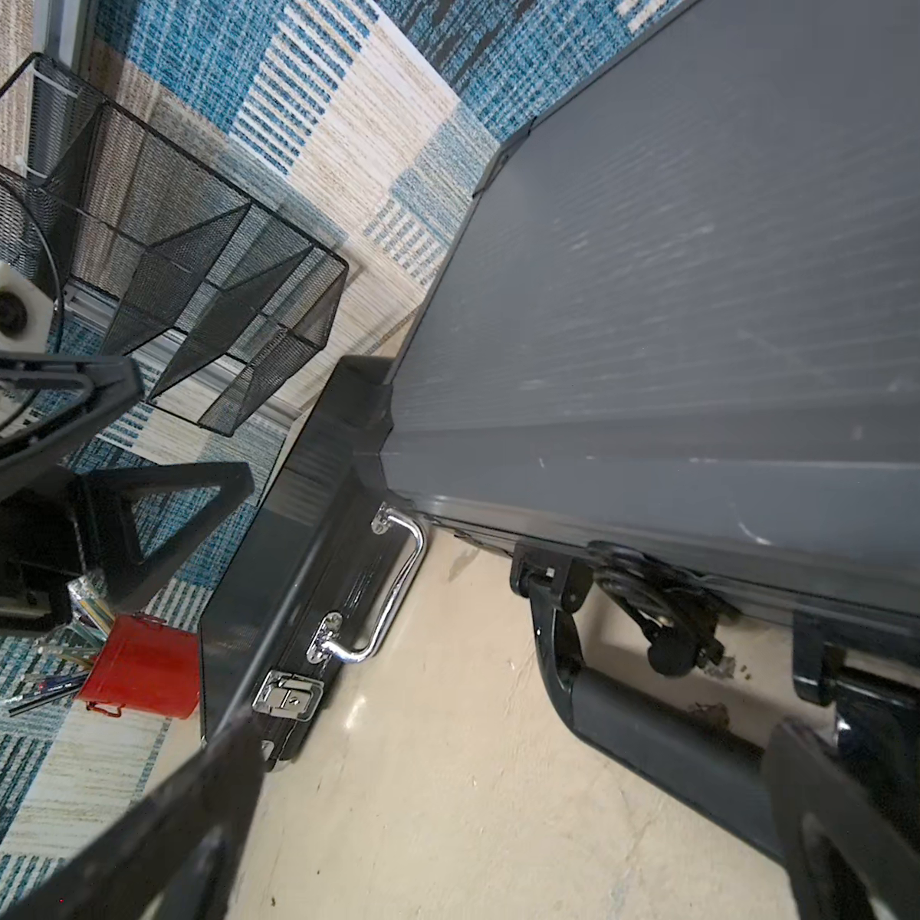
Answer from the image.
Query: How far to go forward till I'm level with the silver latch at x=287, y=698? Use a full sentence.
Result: For the fingertips to be even with the silver latch at x=287, y=698, the arm must advance 19.0cm.
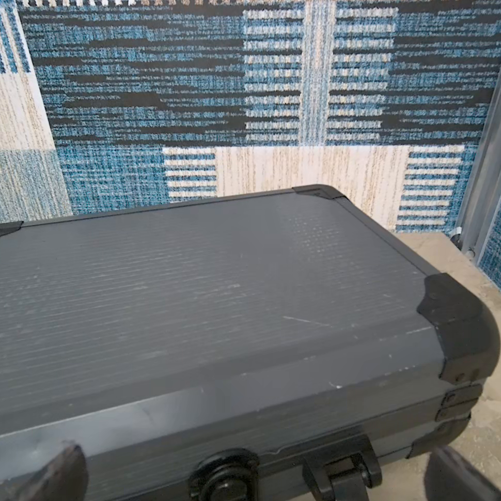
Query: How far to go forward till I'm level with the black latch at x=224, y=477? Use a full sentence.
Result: For the fingertips to be even with the black latch at x=224, y=477, the arm must advance 3.7cm.
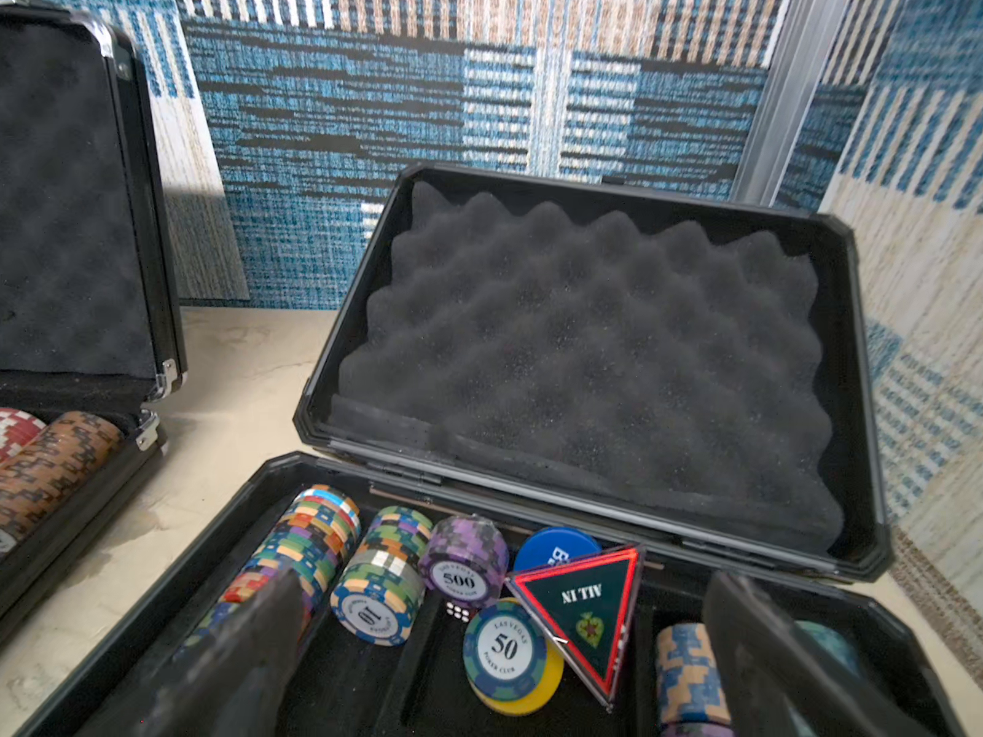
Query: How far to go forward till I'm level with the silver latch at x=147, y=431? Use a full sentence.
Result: For the fingertips to be even with the silver latch at x=147, y=431, the arm must advance 15.6cm.
